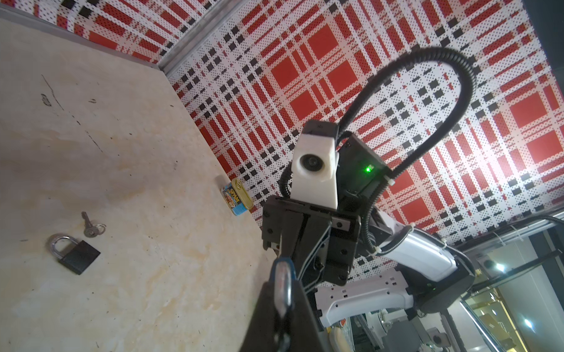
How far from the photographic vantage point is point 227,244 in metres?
0.545

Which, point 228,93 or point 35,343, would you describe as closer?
point 35,343

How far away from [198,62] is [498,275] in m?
1.055

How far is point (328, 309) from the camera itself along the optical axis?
0.434 m

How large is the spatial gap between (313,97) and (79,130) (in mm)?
576

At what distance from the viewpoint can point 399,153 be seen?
663mm

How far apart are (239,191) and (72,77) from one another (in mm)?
418

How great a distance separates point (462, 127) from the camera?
0.617 metres

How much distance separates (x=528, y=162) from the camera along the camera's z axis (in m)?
0.607

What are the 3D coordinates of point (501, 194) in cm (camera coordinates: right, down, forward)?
(67.2, 5.2, 63.7)

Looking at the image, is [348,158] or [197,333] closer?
[348,158]

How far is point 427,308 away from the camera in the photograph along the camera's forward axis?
39.8 centimetres

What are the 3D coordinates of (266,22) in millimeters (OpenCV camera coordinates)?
(-49, -451, 651)

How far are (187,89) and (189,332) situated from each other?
27.17 inches

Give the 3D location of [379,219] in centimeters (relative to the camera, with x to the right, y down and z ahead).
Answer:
(15.3, 6.4, 32.9)

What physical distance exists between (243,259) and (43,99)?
491 millimetres

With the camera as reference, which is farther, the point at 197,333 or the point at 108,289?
the point at 197,333

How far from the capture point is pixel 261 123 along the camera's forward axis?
2.372 feet

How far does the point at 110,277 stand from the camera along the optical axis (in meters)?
0.294

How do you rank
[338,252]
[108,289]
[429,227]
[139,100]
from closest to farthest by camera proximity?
1. [338,252]
2. [108,289]
3. [139,100]
4. [429,227]

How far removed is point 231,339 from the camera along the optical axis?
1.366 ft

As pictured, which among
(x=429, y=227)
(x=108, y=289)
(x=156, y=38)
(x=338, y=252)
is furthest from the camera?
(x=429, y=227)

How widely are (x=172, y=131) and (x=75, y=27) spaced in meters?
0.277
